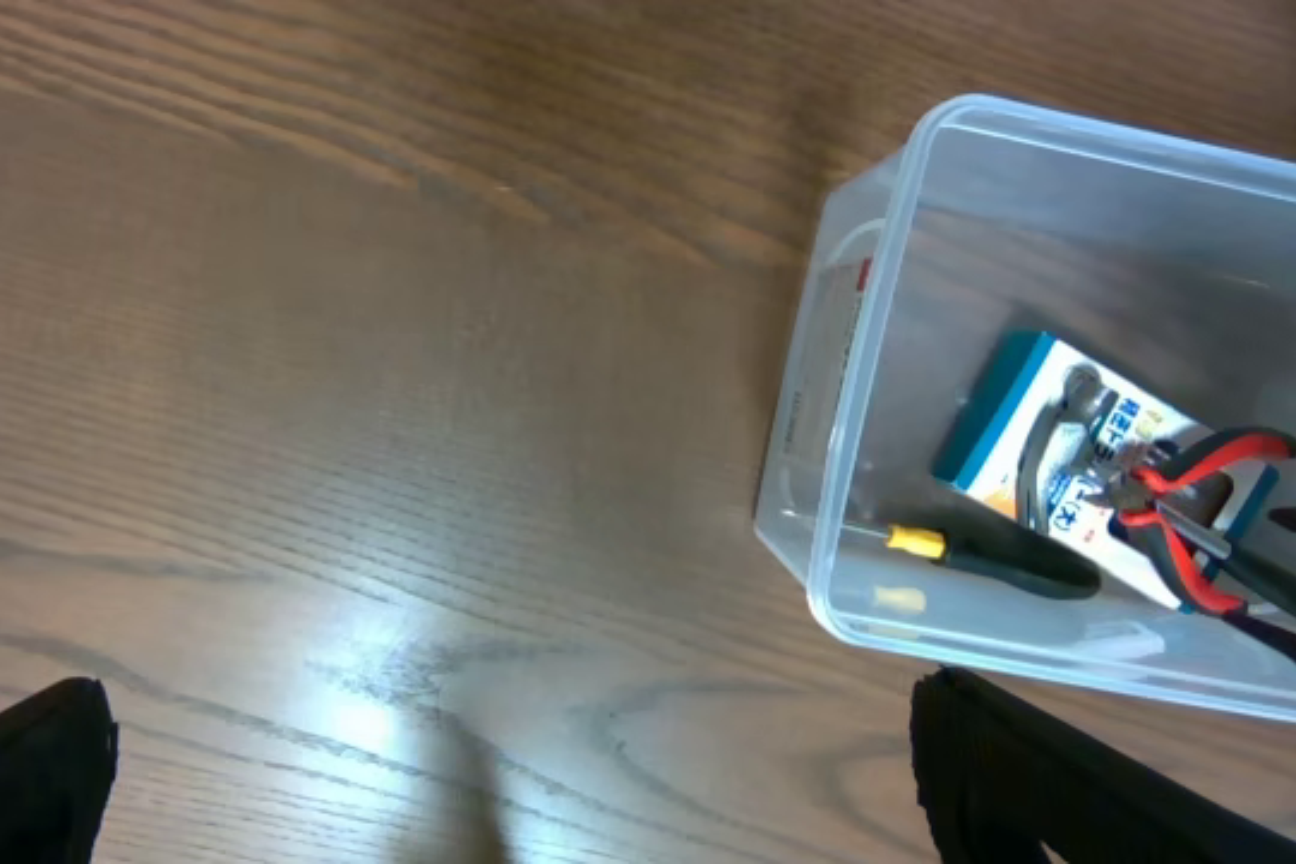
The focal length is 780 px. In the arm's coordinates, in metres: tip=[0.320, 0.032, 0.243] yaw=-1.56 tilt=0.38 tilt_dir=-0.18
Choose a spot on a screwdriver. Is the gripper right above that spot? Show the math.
Screwdriver: at (1030, 562)
Spot straight below the gripper: (491, 461)
Offset right in the image ≈ 0.251 m
Offset up in the image ≈ -0.045 m
Image right, in the arm's axes = (cos(yaw), sin(yaw)) = (cos(-1.56), sin(-1.56)) = (0.011, -1.000)
Image up, in the arm's axes = (-sin(yaw), cos(yaw)) = (1.000, 0.011)
Move = offset right × image right + offset up × image up = 0.251 × (0.011, -1.000) + (-0.045) × (1.000, 0.011) = (-0.042, -0.251) m
New position = tip + move = (0.320, 0.032) + (-0.042, -0.251) = (0.278, -0.219) m
Length of the move = √((-0.042)² + (-0.251)²) = 0.254 m
Lined up (within 0.02 m)? 0.254 ≥ 0.02, so no
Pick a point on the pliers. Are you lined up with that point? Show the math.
Pliers: at (1160, 526)
Spot straight below the gripper: (491, 461)
Offset right in the image ≈ 0.280 m
Offset up in the image ≈ -0.021 m
Image right, in the arm's axes = (cos(yaw), sin(yaw)) = (cos(-1.56), sin(-1.56)) = (0.011, -1.000)
Image up, in the arm's axes = (-sin(yaw), cos(yaw)) = (1.000, 0.011)
Move = offset right × image right + offset up × image up = 0.280 × (0.011, -1.000) + (-0.021) × (1.000, 0.011) = (-0.018, -0.280) m
New position = tip + move = (0.320, 0.032) + (-0.018, -0.280) = (0.302, -0.248) m
Length of the move = √((-0.018)² + (-0.280)²) = 0.281 m
Lined up (within 0.02 m)? 0.281 ≥ 0.02, so no
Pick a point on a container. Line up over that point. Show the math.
Container: at (1100, 231)
Spot straight below the gripper: (491, 461)
Offset right in the image ≈ 0.274 m
Offset up in the image ≈ 0.108 m
Image right, in the arm's axes = (cos(yaw), sin(yaw)) = (cos(-1.56), sin(-1.56)) = (0.011, -1.000)
Image up, in the arm's axes = (-sin(yaw), cos(yaw)) = (1.000, 0.011)
Move = offset right × image right + offset up × image up = 0.274 × (0.011, -1.000) + 0.108 × (1.000, 0.011) = (0.111, -0.273) m
New position = tip + move = (0.320, 0.032) + (0.111, -0.273) = (0.431, -0.241) m
Length of the move = √(0.111² + (-0.273)²) = 0.295 m
Already lined up (within 0.02 m)? 0.295 ≥ 0.02, so no
